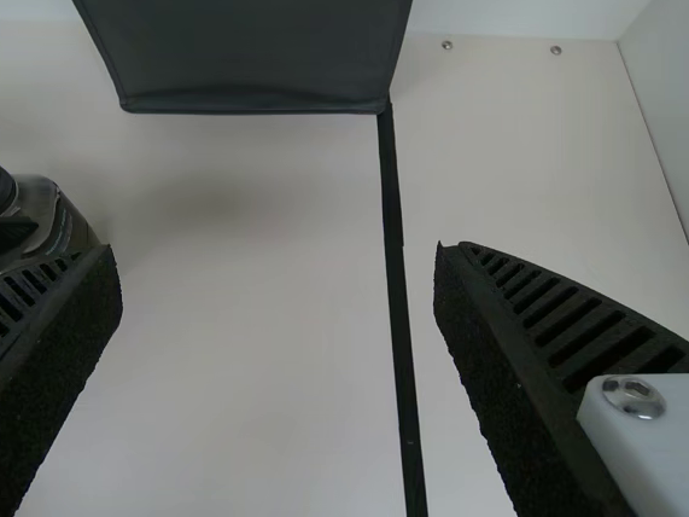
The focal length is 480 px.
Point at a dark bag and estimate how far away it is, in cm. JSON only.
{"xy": [206, 24], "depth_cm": 41.5}
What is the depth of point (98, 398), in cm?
39.9
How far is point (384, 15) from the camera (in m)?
0.416
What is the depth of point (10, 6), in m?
0.562
